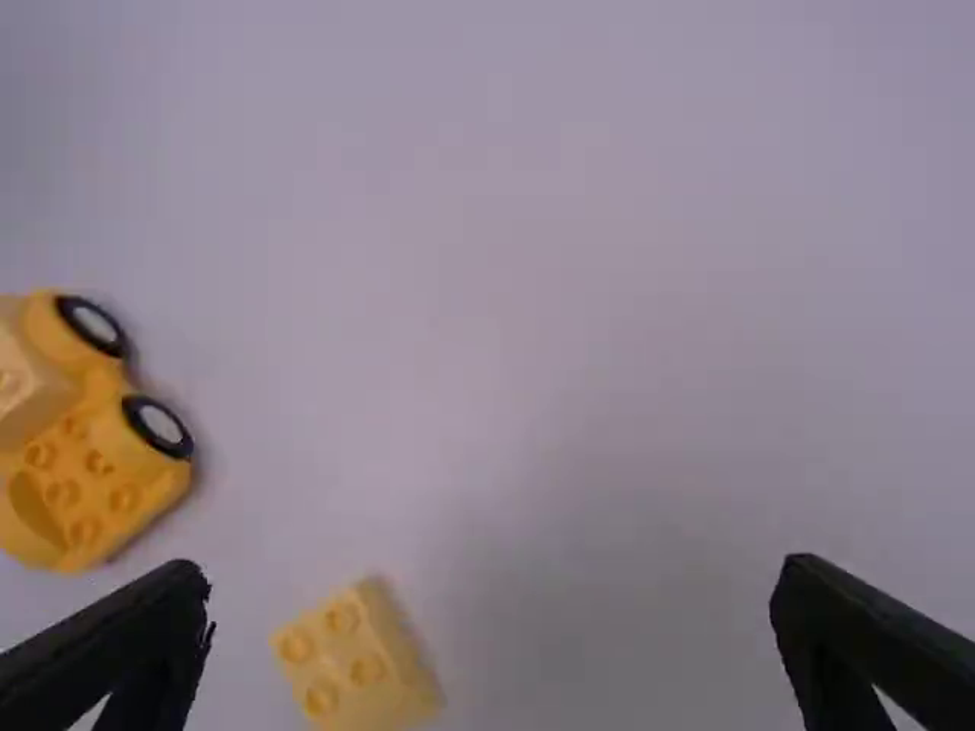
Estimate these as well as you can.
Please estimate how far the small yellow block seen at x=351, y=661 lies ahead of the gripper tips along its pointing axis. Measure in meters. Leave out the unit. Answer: 0.054
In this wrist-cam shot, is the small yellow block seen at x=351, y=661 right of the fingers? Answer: no
